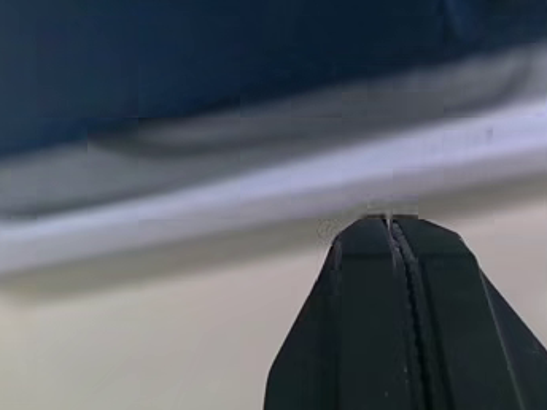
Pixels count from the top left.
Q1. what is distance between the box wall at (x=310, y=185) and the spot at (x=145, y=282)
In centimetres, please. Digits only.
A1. 4.6

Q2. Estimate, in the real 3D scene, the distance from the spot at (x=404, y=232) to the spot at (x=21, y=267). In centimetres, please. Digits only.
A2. 10.1

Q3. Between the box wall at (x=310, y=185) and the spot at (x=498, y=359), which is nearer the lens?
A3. spot at (x=498, y=359)

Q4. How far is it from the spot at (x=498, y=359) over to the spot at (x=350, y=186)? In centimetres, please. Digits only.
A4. 9.7

